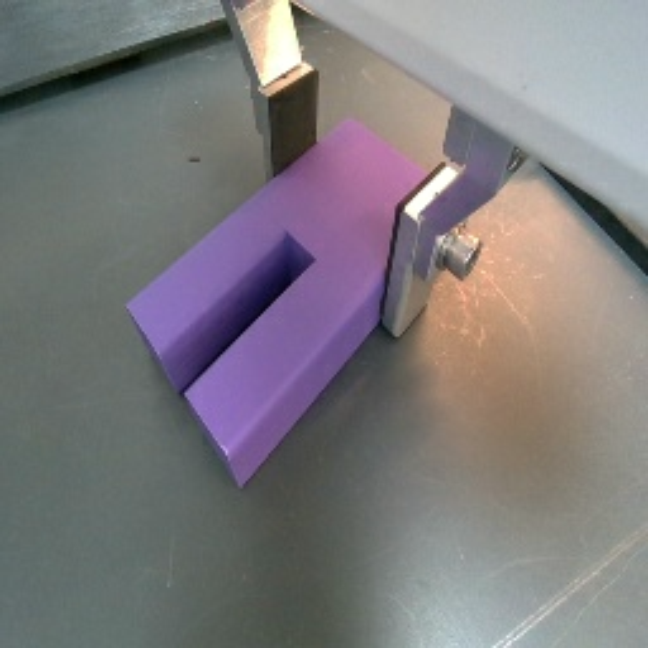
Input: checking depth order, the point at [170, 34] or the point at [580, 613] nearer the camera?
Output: point at [580, 613]
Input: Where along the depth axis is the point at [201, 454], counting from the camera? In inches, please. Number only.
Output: 4.7
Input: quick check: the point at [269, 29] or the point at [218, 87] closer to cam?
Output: point at [269, 29]
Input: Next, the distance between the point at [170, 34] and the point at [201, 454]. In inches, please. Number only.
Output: 7.3
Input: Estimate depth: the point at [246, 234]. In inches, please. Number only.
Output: 5.5
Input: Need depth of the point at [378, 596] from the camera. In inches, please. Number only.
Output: 4.0
